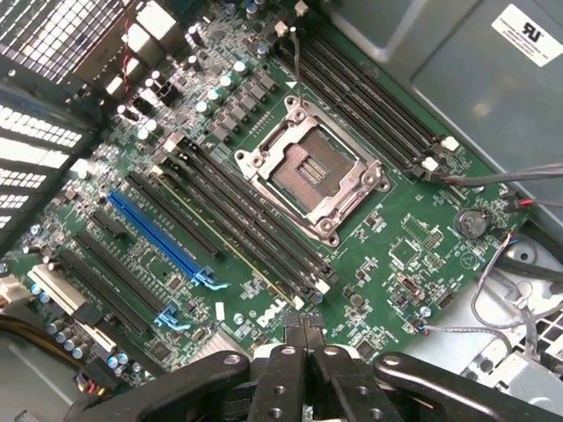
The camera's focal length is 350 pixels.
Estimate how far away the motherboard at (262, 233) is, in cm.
27.1
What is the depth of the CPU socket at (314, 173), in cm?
25.7
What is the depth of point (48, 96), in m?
0.23
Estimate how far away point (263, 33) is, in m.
0.26
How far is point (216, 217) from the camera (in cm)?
26.3
